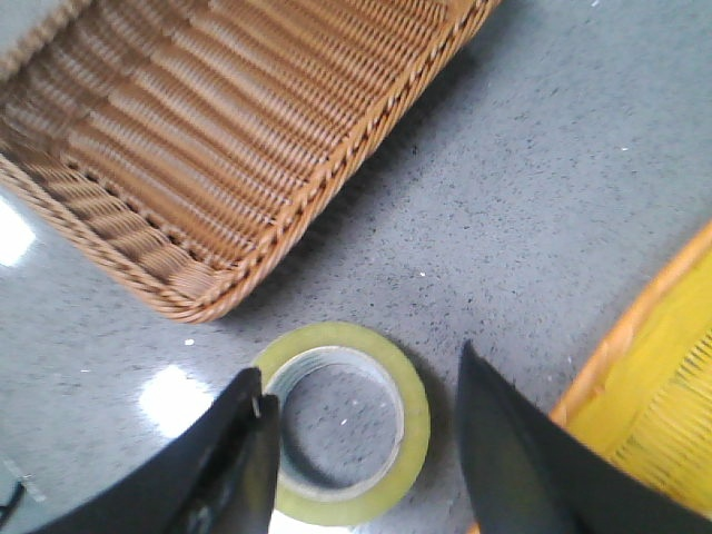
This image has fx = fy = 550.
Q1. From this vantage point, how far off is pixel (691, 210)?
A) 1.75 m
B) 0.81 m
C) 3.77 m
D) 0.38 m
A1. D

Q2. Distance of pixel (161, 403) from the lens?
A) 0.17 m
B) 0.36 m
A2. B

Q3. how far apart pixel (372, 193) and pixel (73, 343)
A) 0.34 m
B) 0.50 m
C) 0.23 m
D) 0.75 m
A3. C

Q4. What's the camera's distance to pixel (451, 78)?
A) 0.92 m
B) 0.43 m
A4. B

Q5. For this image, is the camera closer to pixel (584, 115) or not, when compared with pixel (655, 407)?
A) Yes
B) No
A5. B

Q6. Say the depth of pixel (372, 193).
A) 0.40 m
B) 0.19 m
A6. A

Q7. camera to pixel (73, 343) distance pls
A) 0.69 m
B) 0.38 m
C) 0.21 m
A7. B

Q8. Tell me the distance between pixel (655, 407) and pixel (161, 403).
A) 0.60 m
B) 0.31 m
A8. B

